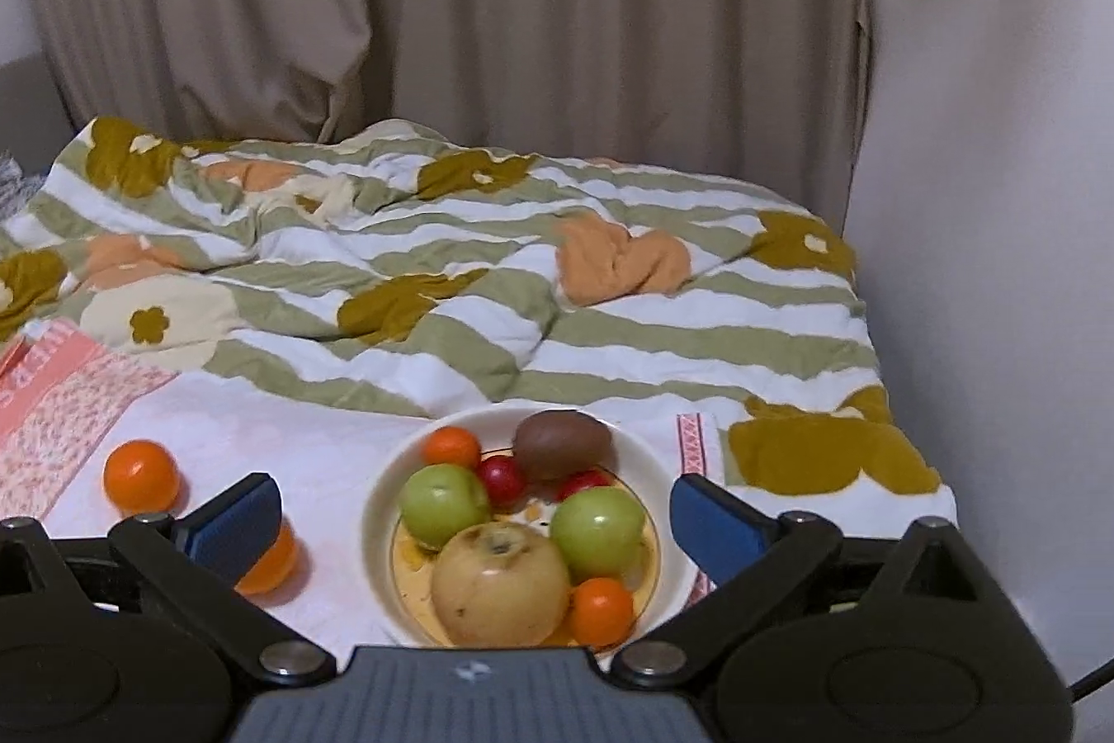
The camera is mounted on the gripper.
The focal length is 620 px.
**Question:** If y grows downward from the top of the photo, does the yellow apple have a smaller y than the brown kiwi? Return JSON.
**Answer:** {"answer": "no"}

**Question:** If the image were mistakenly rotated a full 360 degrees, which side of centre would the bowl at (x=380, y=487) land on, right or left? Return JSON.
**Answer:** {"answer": "left"}

